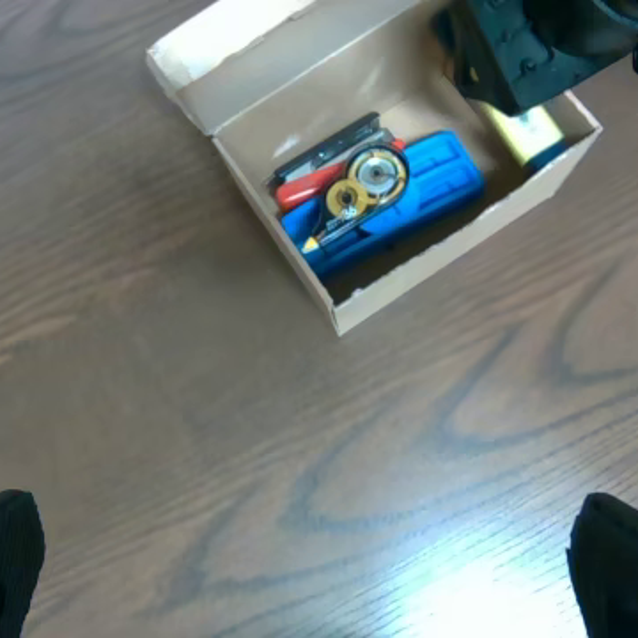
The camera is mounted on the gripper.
[INFO] camera-to-blue holder at (447, 179) distance: 41 cm.
[INFO] the blue holder at (447, 179) horizontal offset from tool tip: Right by 11 cm.
